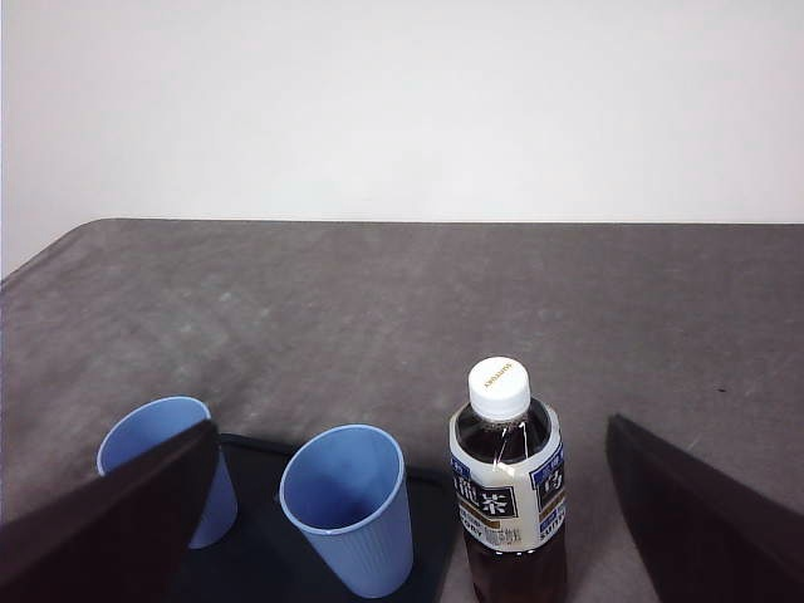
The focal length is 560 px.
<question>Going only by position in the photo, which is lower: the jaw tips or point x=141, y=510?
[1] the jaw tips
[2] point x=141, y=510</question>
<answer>2</answer>
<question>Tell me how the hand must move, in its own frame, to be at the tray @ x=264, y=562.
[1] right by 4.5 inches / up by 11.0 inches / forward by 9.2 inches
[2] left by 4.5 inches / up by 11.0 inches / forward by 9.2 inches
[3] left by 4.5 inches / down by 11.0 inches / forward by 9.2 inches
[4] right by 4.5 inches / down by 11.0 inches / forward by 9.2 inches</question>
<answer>3</answer>
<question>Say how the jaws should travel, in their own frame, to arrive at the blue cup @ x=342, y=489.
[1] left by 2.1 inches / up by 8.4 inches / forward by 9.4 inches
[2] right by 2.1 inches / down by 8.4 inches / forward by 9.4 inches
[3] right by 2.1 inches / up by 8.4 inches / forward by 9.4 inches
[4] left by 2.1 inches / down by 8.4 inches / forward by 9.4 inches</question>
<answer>4</answer>
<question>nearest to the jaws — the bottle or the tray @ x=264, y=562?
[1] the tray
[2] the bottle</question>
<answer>2</answer>
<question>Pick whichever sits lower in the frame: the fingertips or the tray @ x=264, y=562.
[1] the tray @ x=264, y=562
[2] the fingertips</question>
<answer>1</answer>
